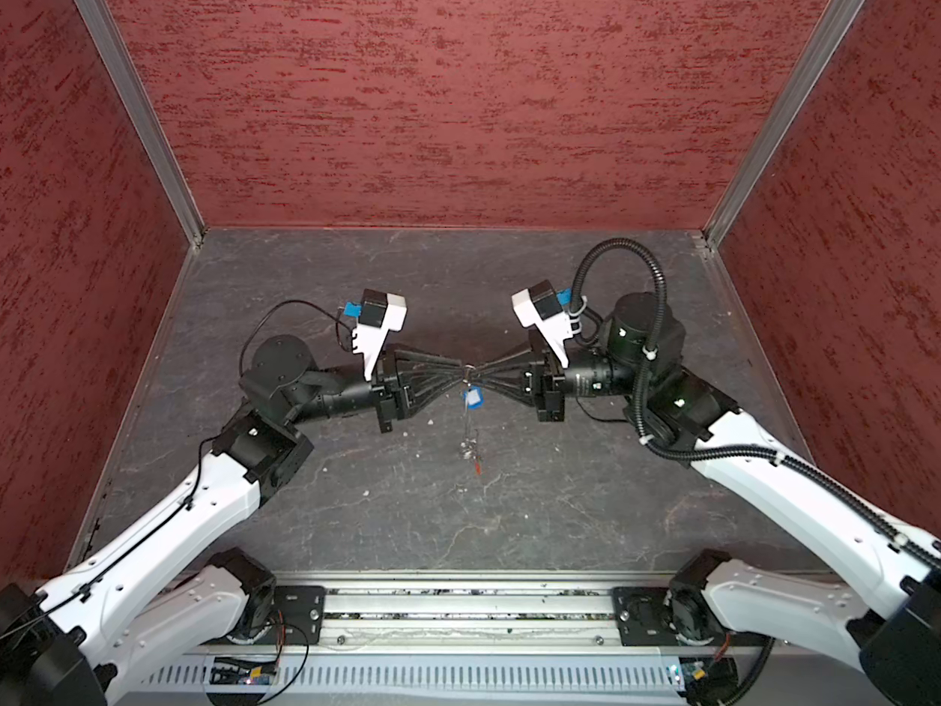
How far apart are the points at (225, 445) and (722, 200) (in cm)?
112.6
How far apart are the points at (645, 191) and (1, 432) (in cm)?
120.3
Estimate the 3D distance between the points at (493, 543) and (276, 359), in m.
0.493
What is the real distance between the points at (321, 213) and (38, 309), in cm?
58.9
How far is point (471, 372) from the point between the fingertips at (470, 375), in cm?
0.8
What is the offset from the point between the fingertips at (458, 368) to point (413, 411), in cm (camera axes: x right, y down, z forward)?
-5.2, 4.5, -1.8
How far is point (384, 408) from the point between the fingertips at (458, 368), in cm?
10.2
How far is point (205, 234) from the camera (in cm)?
124.8
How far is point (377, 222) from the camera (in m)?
1.269
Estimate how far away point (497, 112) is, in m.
1.026
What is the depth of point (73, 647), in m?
0.393
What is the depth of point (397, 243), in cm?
122.0
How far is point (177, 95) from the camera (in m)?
1.017
